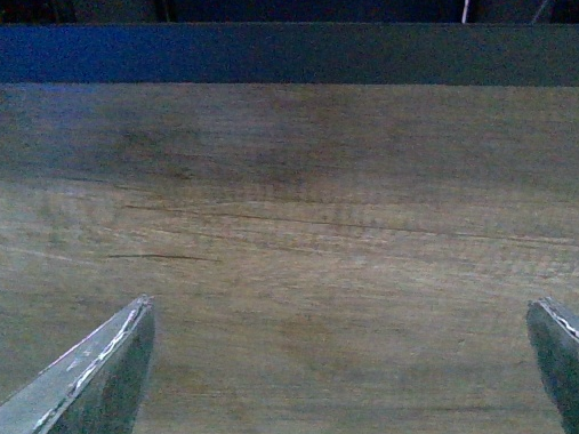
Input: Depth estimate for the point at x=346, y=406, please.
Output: Approximately 32.6cm.
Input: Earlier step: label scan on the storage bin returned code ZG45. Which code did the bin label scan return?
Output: ZG45
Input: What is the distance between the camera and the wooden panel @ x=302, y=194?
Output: 24.4cm.
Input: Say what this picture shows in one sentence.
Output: A wrist camera view of a bare brownish wood-grain surface, with two grey gripper fingers at the lower corners and a dark band across the top.
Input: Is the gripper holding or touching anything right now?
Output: Nothing between the fingers
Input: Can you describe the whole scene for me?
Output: A brown-grey wood-grain surface with a few dark cracks or grain lines fills most of the view, and no loose objects are on it. A dark strip, bluer on the left, runs across the top with a darker area beyond it. Grey gripper fingers poke in at the bottom left and bottom right.
